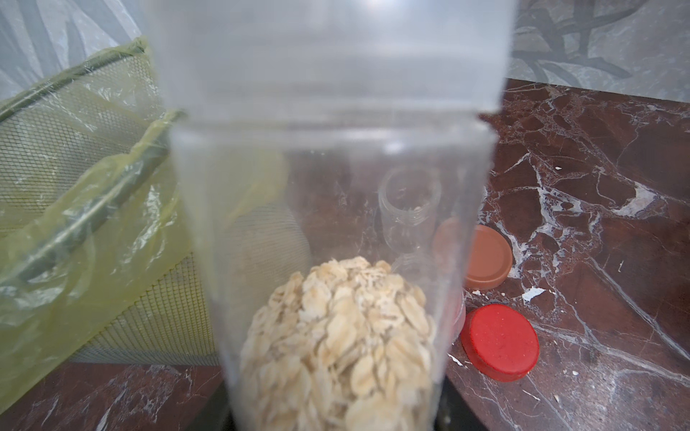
(1) will need to grip the red lid at (499,340), how wide is it
Reply in plain English.
Solution: A grasp on the red lid at (499,340) requires a jaw opening of about 7.2 cm.
(2) What's the distance to the red lid at (499,340) from the camera position? Reply in plain English.
Solution: The red lid at (499,340) has a depth from the camera of 25.5 cm.
